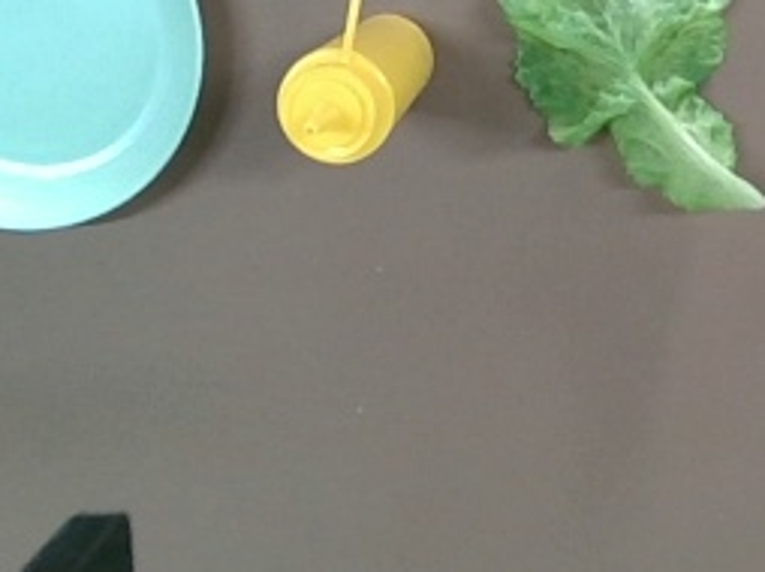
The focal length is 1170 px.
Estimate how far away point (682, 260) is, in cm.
63.3
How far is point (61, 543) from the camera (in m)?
0.140
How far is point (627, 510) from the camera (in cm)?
66.1
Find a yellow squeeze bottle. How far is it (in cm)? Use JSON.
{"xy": [350, 88], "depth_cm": 46.2}
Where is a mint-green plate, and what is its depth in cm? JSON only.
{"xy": [7, 37], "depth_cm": 60.6}
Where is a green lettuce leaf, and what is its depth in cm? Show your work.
Location: (609, 7)
Edges: (525, 88), (724, 52)
Apparent size = √((724 - 525)² + (88 - 52)²) = 202 px
True size ≈ 10.5 cm
Distance from the camera = focal length × true size / apparent size = 1170 × 10.5 / 202 = 60.8 cm
